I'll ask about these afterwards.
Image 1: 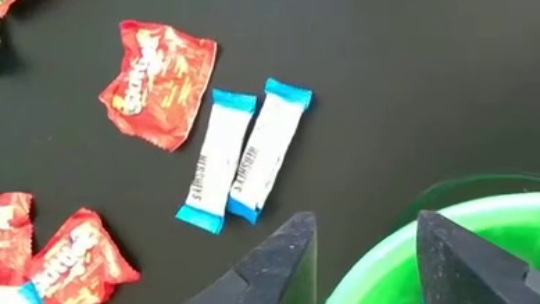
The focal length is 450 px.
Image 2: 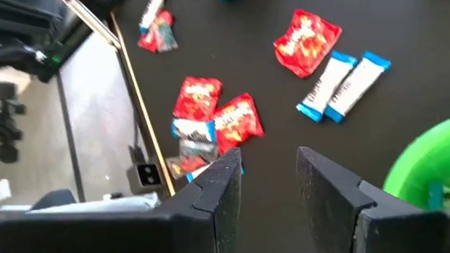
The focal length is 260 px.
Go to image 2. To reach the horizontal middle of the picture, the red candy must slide left.
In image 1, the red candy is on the left.
